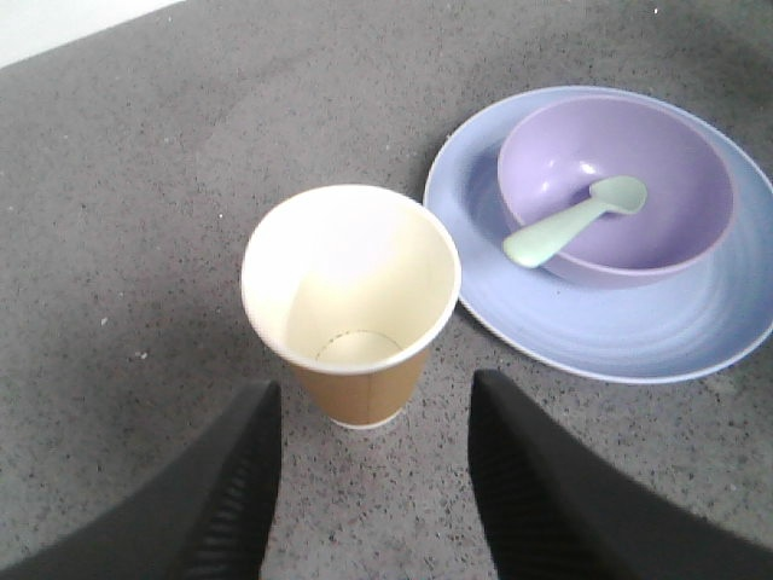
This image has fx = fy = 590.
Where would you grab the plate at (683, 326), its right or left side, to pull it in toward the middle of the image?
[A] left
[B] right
[A]
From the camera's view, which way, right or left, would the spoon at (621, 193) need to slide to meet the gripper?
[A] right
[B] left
[B]
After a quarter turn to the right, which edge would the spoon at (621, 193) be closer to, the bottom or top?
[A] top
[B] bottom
[B]
